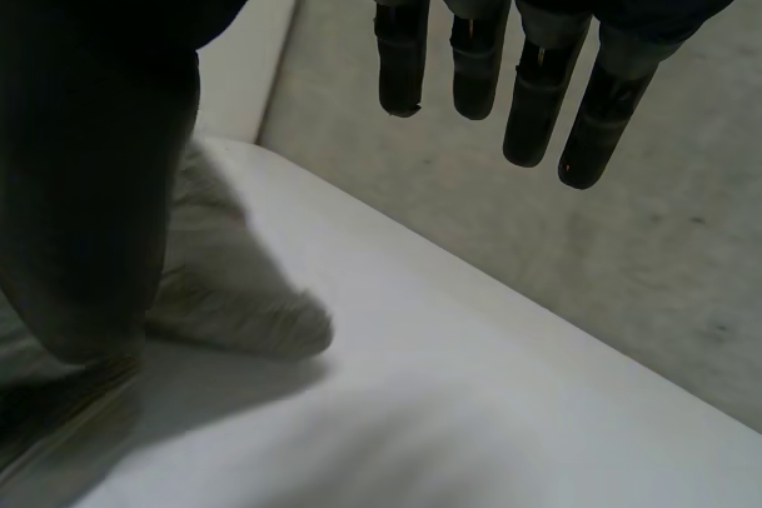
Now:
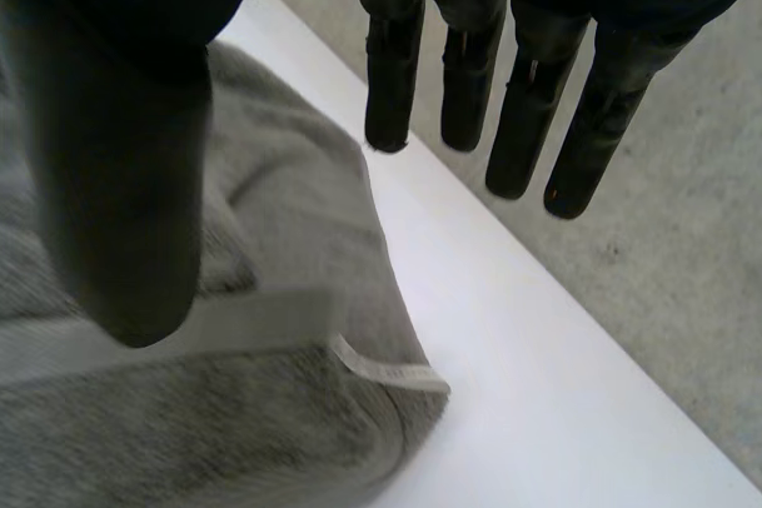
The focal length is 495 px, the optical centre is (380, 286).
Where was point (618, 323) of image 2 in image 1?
[756, 411]
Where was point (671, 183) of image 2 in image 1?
out of view
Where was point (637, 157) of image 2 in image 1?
[711, 223]
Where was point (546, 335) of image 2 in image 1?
[693, 450]
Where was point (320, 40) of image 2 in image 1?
[333, 185]
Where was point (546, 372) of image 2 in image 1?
[724, 501]
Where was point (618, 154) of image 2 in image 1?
[688, 225]
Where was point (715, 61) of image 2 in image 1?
out of view
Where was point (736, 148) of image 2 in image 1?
out of view
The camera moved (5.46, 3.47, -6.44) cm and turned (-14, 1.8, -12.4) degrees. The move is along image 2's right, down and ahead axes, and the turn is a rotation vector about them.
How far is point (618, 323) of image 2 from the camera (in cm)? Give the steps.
Match in image 1: (756, 411)
Lens distortion: small
With the camera's turn undone = (756, 411) rotated by (14, -1.8, 12.4) degrees = (695, 357)
Shift in x = 695 − 618 = 77 px
Pixels from centre = 695 − 380 = 315 px
Depth = (focal length × move right − pixels from centre × move ahead) / shift = (495 × 5.46 − 315 × (-6.44)) / 77 = (2702.7 − (-2028.6)) / 77 = 4731.3 / 77 = 61.4 cm
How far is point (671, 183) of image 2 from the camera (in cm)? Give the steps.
Match in image 1: out of view, so can't triangulate
Depth ≈ 55.4 cm
